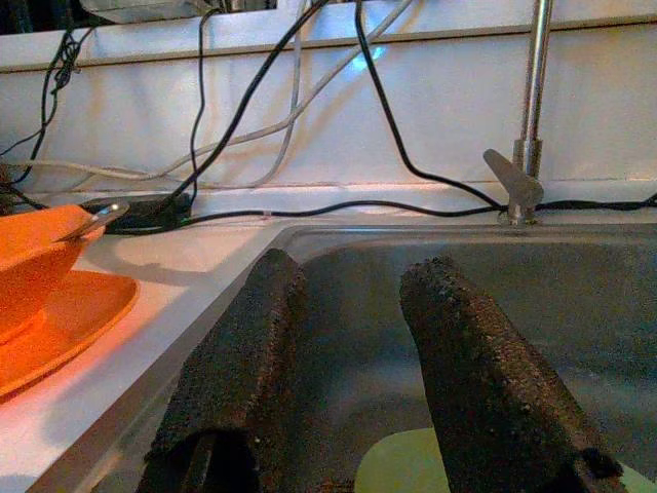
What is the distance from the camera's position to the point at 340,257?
411 millimetres

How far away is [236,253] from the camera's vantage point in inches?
15.91

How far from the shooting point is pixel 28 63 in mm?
519

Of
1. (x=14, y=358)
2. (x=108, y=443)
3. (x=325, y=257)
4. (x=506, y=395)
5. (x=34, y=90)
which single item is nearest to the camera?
(x=506, y=395)

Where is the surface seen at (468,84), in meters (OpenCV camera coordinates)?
(0.158, -0.175, 0.459)

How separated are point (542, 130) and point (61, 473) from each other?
0.515 m

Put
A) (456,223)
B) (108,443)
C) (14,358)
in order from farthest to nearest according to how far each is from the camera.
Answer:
1. (456,223)
2. (14,358)
3. (108,443)

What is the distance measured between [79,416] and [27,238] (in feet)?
0.564

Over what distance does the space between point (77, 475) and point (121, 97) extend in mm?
500

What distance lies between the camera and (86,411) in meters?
0.186

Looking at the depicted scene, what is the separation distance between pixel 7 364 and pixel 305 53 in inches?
16.07

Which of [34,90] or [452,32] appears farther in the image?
[34,90]

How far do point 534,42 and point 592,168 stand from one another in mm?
175

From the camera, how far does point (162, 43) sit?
48.3 cm

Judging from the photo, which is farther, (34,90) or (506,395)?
(34,90)

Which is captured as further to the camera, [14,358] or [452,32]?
[452,32]

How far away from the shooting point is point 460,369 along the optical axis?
0.073 meters

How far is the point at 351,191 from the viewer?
0.514m

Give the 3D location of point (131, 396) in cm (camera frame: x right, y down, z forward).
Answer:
(-9.3, 7.4, 19.3)

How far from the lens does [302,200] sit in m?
0.524

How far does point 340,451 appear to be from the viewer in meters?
0.376

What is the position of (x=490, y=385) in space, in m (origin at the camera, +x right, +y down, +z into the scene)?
(0.026, 0.023, 0.065)

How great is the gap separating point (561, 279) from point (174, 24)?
20.00 inches
